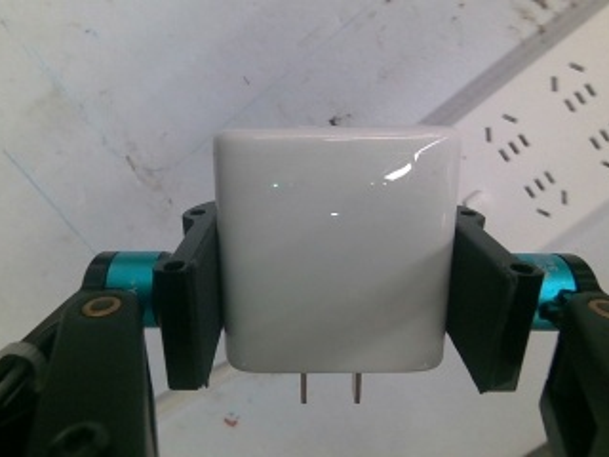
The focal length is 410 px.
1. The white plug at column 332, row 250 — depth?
around 9 cm
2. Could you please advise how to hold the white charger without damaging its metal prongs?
Grip it by its sides.
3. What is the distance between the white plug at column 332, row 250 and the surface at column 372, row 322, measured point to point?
around 2 cm
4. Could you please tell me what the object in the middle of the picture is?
It is a white plug-in power adapter.
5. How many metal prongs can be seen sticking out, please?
Two prongs.
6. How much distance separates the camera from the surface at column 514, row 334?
around 8 cm
